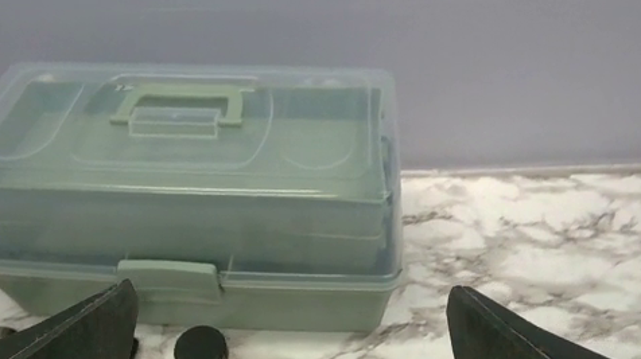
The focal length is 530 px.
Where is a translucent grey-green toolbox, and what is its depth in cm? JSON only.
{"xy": [234, 190], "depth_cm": 42.6}
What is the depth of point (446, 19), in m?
0.581
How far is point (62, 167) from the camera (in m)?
0.440
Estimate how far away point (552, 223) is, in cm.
67.0
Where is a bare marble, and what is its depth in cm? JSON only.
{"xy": [624, 264], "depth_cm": 62.6}
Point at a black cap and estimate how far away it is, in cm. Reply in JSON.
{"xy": [201, 352], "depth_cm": 28.0}
